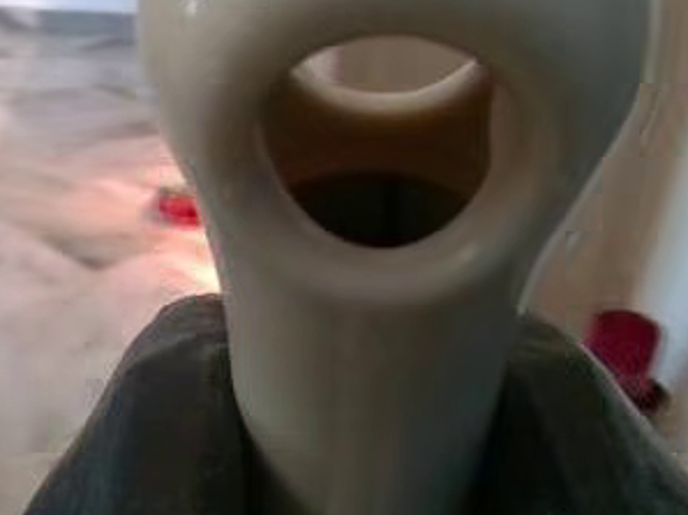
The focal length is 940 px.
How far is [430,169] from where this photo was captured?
6.8cm

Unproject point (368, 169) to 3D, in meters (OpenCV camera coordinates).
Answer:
(0.002, -0.006, 0.068)

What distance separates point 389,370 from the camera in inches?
2.50

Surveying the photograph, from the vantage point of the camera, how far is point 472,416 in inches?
2.72

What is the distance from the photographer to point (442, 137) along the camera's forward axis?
6.7 centimetres

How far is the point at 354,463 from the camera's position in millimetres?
69

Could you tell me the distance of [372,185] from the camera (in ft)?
0.23

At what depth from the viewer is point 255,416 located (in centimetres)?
7.0

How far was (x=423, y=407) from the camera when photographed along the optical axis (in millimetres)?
66

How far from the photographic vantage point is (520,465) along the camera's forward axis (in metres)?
0.07
